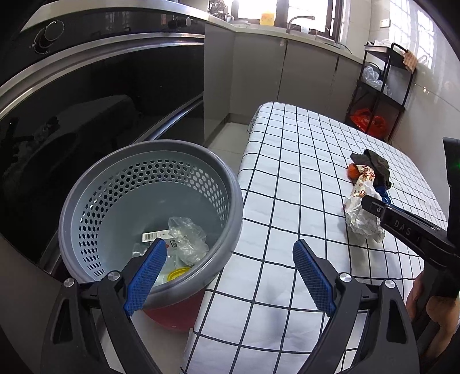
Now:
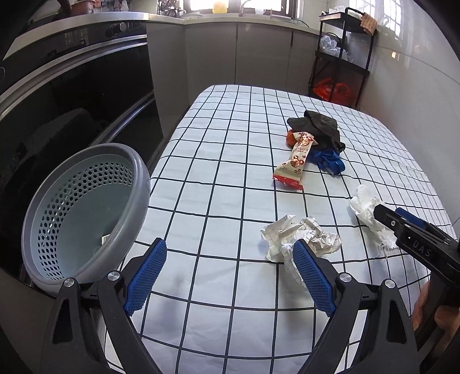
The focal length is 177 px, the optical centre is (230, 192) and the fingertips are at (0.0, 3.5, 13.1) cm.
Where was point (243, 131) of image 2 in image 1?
[312, 157]
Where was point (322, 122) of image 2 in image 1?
[378, 163]
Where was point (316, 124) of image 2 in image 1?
[374, 163]
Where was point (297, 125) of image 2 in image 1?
[359, 161]
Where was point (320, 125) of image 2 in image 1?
[377, 165]
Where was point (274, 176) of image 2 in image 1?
[345, 206]
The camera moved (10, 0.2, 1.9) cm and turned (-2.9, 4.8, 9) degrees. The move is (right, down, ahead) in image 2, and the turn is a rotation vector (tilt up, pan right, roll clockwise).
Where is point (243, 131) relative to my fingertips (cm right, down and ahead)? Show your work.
Match in image 1: (312, 157)
Lens distortion: too large to triangulate
Depth ~ 31.3 cm
Right of the camera ~ 2.5 cm
Down from the camera ~ -11.3 cm
Offset = (right, down, depth) - fingertips = (2.5, -11.3, 31.3) - (0.0, 3.5, 13.1) = (2.5, -14.8, 18.2) cm
Would closing now pinch that exact spot? no
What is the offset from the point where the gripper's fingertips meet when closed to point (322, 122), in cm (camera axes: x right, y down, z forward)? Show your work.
Match in image 1: (378, 163)
Lens distortion: too large to triangulate
Depth ~ 24.6 cm
Right of the camera ~ 15.2 cm
Down from the camera ~ -11.5 cm
Offset = (right, down, depth) - fingertips = (15.2, -11.5, 24.6) - (0.0, 3.5, 13.1) = (15.2, -15.0, 11.5) cm
Would closing now pinch that exact spot? no
